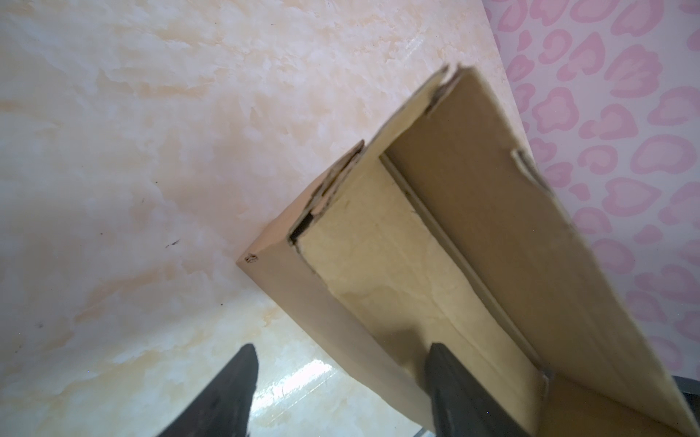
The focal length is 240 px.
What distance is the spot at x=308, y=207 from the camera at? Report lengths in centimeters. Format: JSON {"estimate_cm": 8.0}
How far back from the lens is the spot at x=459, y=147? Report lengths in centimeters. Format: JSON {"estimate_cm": 7.1}
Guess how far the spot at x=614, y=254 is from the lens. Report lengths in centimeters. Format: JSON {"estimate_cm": 50.9}
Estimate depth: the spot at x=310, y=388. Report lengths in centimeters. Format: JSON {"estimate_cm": 21.5}
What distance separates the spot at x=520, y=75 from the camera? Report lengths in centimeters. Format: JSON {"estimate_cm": 58.8}
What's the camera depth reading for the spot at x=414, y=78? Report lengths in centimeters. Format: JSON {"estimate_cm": 38.5}
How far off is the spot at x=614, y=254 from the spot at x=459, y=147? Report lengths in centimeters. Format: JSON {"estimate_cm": 69.8}
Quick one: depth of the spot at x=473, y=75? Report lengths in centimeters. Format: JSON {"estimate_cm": 5.8}
